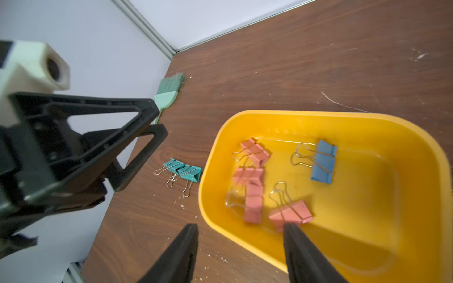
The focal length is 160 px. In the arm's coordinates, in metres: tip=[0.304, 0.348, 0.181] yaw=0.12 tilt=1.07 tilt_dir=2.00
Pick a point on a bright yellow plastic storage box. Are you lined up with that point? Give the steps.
Bright yellow plastic storage box: pixel (379, 228)
Going straight down, the gripper lands at: (289, 239)
Error right in the image ≈ 0.102 m
Error up in the image ≈ 0.010 m
Image right, in the arm's axes = (cos(yaw), sin(yaw)) = (cos(0.12), sin(0.12)) = (0.993, 0.120)
Image up, in the arm's axes = (-sin(yaw), cos(yaw)) = (-0.120, 0.993)
Move = error right × image right + error up × image up = 0.102 × (0.993, 0.120) + 0.010 × (-0.120, 0.993) = (0.100, 0.022) m
Goal = tip + move = (0.304, 0.348) + (0.100, 0.022) = (0.404, 0.370) m
Length of the move = √(0.100² + 0.022²) = 0.102 m
Lined up (within 0.02 m)? 0.102 ≥ 0.02, so no
